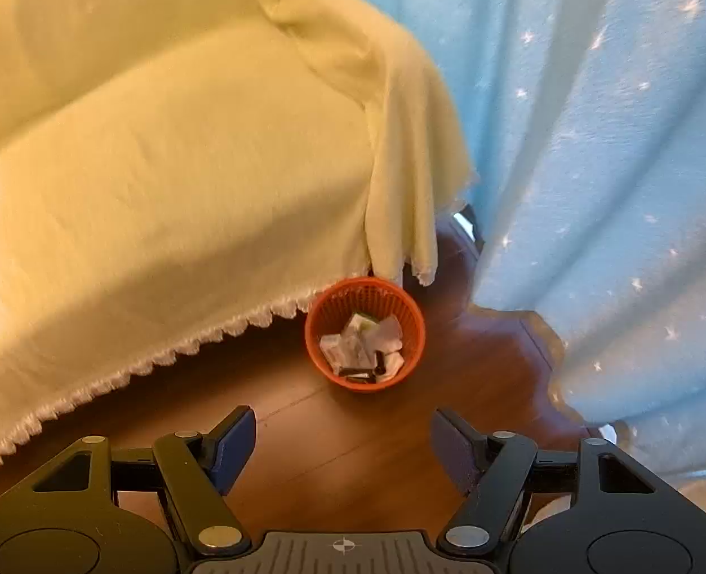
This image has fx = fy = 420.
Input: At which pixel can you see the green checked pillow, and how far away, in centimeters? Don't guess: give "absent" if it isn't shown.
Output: absent
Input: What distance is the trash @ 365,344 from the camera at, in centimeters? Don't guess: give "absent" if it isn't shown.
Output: Roughly 81.1 cm.
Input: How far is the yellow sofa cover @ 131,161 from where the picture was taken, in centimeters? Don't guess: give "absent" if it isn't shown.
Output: Roughly 60.9 cm.
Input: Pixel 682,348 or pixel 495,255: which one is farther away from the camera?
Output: Pixel 495,255.
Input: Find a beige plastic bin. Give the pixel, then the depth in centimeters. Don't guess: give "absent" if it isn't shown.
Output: absent
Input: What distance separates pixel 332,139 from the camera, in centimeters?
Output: Roughly 62.0 cm.
